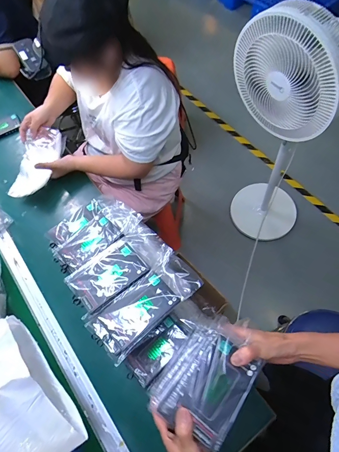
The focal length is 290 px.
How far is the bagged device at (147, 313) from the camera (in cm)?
54.4
